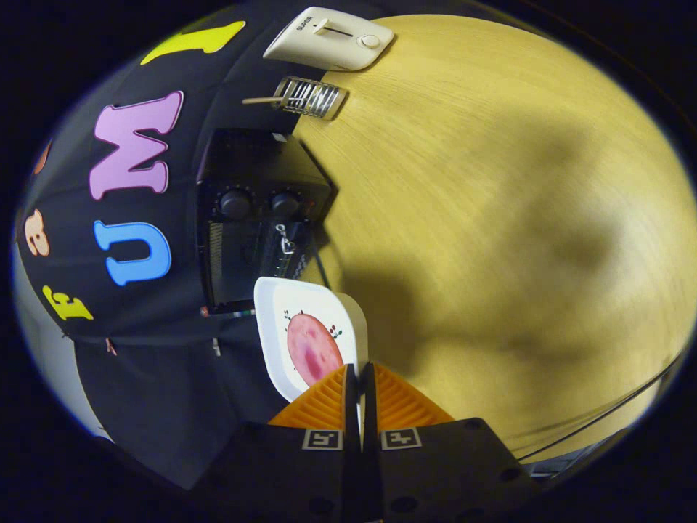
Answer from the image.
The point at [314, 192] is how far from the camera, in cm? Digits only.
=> 30
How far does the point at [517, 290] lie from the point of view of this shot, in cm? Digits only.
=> 15
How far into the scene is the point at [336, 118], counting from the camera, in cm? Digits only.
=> 29
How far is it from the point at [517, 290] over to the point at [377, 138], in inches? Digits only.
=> 9
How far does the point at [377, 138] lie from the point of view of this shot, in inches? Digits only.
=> 9
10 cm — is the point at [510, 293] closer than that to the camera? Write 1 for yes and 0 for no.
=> 0
